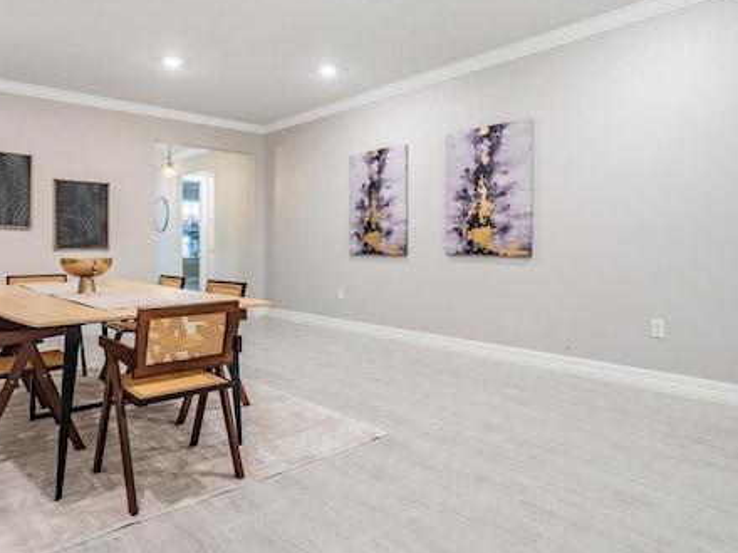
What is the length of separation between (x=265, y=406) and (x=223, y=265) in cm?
520

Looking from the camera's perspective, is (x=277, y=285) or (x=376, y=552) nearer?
(x=376, y=552)

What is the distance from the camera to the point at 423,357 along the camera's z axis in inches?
186

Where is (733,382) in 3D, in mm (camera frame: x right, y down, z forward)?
(2244, 651, 3530)

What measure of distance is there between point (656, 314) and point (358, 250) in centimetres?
299

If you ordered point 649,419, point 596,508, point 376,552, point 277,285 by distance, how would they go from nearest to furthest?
point 376,552 → point 596,508 → point 649,419 → point 277,285

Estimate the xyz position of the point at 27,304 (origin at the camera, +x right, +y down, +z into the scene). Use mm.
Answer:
(-1669, 135, 2442)

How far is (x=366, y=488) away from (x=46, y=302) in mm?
1793

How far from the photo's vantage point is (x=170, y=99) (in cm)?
569

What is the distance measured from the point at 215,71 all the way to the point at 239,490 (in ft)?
13.0

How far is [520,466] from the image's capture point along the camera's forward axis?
2.48 meters

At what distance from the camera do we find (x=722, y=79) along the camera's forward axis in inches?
137

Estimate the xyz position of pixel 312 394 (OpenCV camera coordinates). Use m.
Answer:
(-0.38, 0.78, 3.51)

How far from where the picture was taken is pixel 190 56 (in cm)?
439

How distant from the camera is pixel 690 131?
3.62 metres

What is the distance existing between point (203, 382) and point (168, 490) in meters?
0.44

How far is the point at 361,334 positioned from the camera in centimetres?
587

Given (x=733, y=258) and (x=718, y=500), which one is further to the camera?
(x=733, y=258)

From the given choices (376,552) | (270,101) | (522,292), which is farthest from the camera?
(270,101)

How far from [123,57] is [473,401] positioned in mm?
3996

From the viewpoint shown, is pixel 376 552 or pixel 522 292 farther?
pixel 522 292

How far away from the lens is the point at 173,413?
3.00 metres

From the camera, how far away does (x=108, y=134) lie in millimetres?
5632
